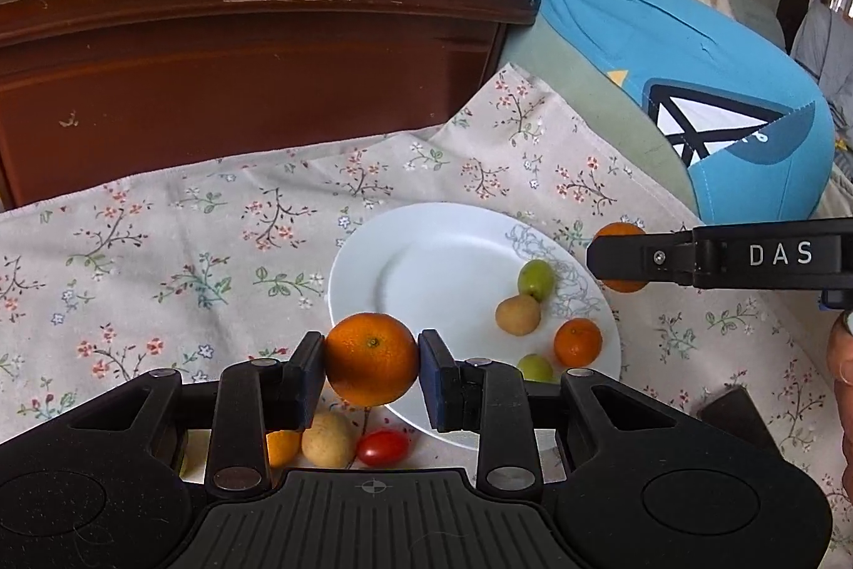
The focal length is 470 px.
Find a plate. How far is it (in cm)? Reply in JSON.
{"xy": [437, 261], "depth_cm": 33.6}
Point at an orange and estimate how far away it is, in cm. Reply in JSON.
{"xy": [372, 359], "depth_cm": 14.3}
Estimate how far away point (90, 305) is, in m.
0.252
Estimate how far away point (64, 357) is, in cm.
22.2
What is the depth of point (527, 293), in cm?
30.7
